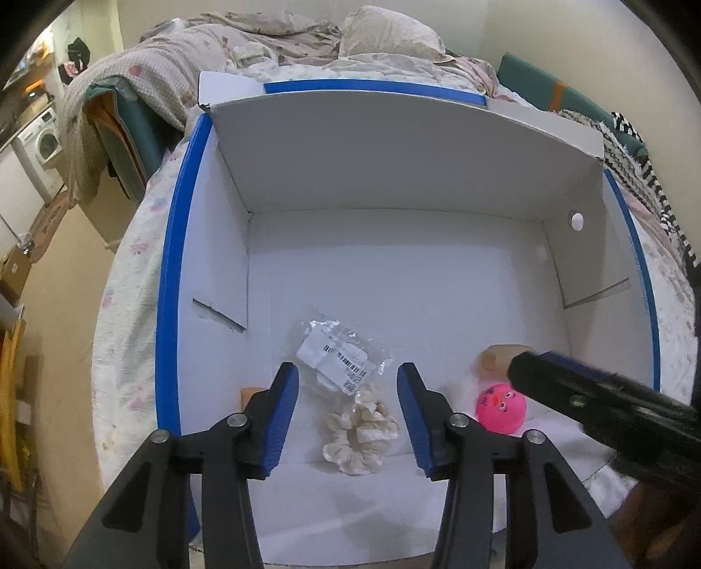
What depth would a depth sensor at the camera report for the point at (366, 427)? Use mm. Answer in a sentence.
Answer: I'd estimate 164 millimetres.
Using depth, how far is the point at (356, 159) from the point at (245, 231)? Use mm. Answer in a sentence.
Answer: The distance is about 110 millimetres.
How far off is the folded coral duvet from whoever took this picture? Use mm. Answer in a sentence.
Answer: There isn't a folded coral duvet in this view.
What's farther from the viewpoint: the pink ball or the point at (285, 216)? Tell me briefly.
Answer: The point at (285, 216), by depth.
